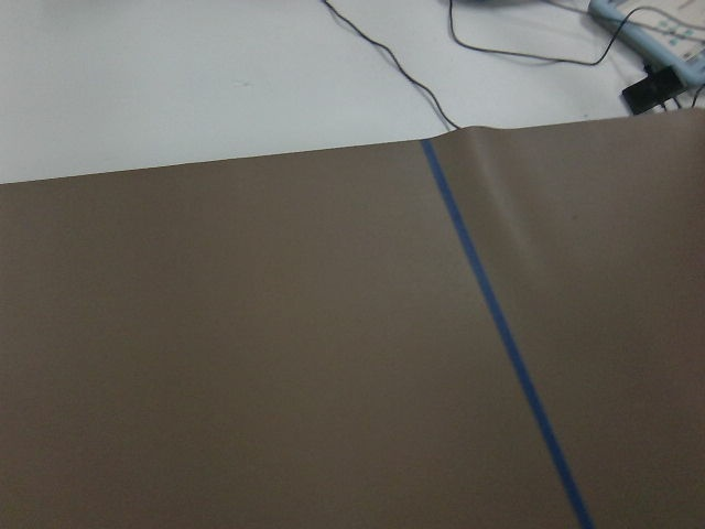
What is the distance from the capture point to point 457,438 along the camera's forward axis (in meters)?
0.395

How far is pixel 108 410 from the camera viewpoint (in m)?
0.365

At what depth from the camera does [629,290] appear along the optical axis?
0.483 metres

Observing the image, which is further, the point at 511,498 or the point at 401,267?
the point at 401,267

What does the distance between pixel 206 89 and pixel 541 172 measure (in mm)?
414

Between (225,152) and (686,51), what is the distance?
735mm

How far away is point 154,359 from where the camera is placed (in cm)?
38.5

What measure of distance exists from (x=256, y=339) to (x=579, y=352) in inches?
10.91

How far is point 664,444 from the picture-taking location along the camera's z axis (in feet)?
1.374

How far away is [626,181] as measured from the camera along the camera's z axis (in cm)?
54.7

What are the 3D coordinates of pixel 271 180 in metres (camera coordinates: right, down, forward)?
(-0.076, -0.081, 0.476)

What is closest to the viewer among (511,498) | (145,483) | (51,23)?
(145,483)

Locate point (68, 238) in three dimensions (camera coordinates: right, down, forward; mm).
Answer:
(-232, -24, 418)

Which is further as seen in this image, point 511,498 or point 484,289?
point 484,289

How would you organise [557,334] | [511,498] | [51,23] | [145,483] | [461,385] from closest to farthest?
[145,483], [511,498], [461,385], [557,334], [51,23]

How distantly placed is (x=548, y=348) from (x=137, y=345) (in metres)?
0.336

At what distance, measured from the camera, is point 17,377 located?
36.5cm

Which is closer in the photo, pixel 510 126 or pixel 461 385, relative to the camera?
pixel 461 385

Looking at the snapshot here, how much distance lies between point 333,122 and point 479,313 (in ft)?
1.093

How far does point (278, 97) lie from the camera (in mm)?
657

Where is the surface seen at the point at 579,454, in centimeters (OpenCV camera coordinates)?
(17.9, 14.8, 40.4)

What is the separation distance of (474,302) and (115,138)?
441 mm

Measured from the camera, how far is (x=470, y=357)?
0.427 meters
